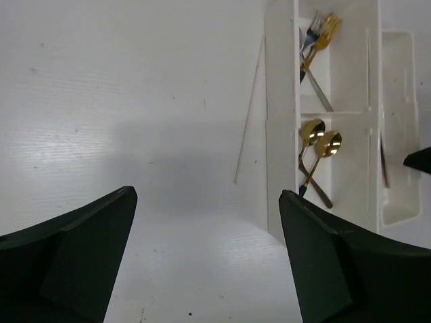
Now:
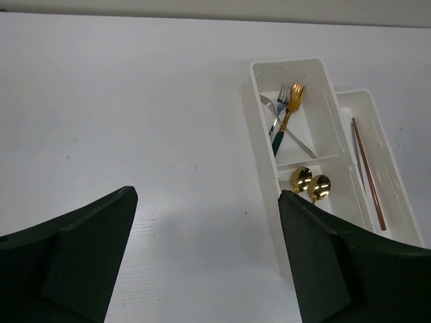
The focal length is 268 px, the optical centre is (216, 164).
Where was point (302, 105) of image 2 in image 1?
[330, 44]
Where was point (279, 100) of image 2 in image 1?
[309, 31]
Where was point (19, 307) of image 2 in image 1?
on the gripper
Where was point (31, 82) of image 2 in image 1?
out of view
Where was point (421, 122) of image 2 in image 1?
out of view
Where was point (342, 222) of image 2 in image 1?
on the gripper
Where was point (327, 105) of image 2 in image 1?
[365, 50]
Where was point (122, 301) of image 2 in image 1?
hidden
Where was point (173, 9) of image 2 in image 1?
out of view
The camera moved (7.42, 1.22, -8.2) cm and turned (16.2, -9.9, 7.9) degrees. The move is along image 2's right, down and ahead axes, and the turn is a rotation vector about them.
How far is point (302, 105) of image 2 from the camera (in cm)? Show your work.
Same point in image 1: (330, 44)
Lens distortion: small
Without the rotation = (330, 44) rotated by (-16.2, 9.9, -7.9) degrees = (363, 103)
Disparity in x = 363 - 302 = 61 px
Pixels from centre = 363 - 216 = 147 px
Depth = (focal length * move right - pixels from centre * move ahead) / disparity = (268 * 7.42 - 147 * (-8.2)) / 61 = (1988.56 - (-1205.4)) / 61 = 3193.96 / 61 = 52.4 cm
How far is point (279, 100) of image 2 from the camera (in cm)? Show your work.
Same point in image 1: (309, 31)
Lens distortion: small
Without the rotation = (309, 31) rotated by (-16.2, 9.9, -7.9) degrees = (338, 96)
Disparity in x = 338 - 279 = 59 px
Pixels from centre = 338 - 216 = 122 px
Depth = (focal length * move right - pixels from centre * move ahead) / disparity = (268 * 7.42 - 122 * (-8.2)) / 59 = (1988.56 - (-1000.4)) / 59 = 2988.96 / 59 = 50.7 cm
